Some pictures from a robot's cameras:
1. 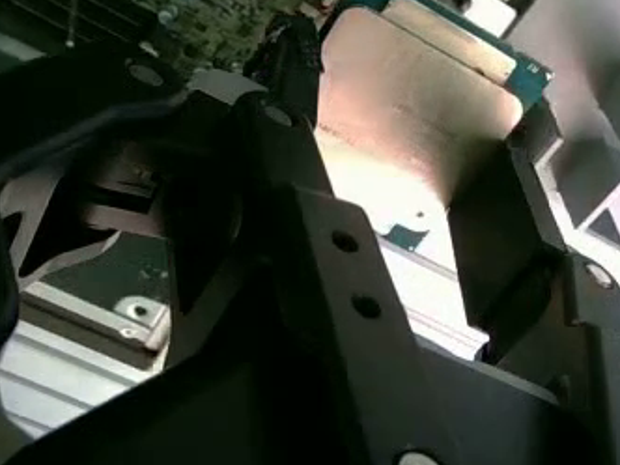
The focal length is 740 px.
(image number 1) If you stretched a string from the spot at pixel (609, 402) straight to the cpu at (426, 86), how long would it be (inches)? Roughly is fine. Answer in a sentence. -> distance from the spot at pixel (609, 402) to the cpu at (426, 86) is roughly 3 inches
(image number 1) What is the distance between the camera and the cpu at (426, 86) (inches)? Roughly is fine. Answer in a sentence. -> Along the camera's viewing axis, the cpu at (426, 86) is 6 inches out.
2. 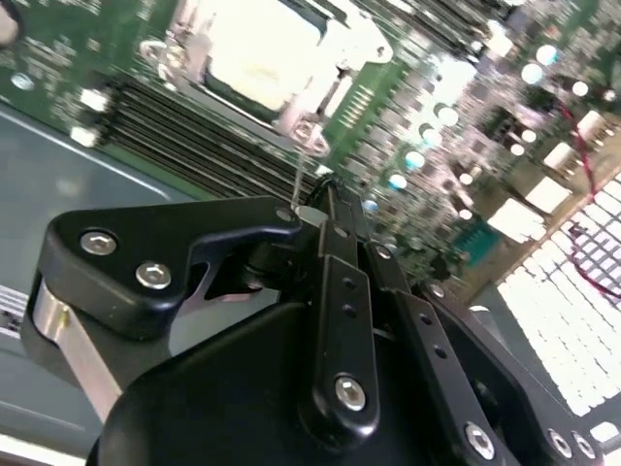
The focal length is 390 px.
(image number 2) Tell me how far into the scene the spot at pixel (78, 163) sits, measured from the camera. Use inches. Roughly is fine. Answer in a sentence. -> The distance from the camera to the spot at pixel (78, 163) comes out to 8 inches.
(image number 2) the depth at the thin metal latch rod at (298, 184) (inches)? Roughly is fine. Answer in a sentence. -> The thin metal latch rod at (298, 184) has a depth from the camera of 9 inches.
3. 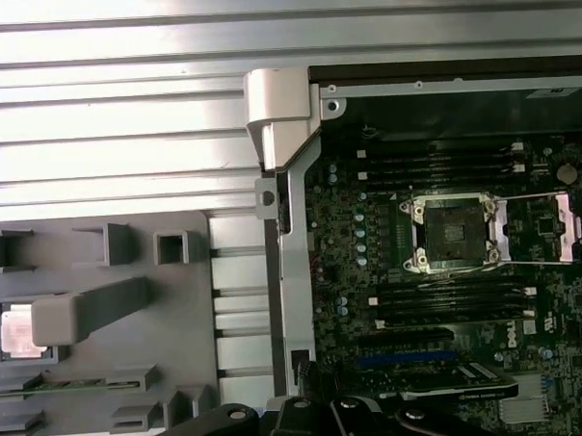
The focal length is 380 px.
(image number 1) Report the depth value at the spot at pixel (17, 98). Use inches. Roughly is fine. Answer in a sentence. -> The camera sees the spot at pixel (17, 98) at a depth of 4 inches.
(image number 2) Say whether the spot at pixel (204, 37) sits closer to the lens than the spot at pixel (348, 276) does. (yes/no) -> no
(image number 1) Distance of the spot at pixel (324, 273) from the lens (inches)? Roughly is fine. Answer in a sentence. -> The spot at pixel (324, 273) sits 3 inches from the camera.
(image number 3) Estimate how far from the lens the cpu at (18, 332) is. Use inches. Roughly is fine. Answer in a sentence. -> Along the camera's viewing axis, the cpu at (18, 332) is 14 inches out.
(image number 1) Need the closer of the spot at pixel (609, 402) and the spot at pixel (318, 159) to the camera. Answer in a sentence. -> The nearer to the camera, of the spot at pixel (609, 402) and the spot at pixel (318, 159), is the spot at pixel (609, 402).
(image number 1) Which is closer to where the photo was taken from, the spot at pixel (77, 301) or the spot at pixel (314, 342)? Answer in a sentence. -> In the comparison between the spot at pixel (77, 301) and the spot at pixel (314, 342), the closer to the camera is the spot at pixel (314, 342).
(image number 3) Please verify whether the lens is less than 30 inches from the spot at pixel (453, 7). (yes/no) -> yes
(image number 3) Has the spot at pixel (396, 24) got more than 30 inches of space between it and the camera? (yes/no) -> no
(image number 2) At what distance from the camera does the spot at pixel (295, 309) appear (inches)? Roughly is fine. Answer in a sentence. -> From the lens, the spot at pixel (295, 309) is about 3 inches away.
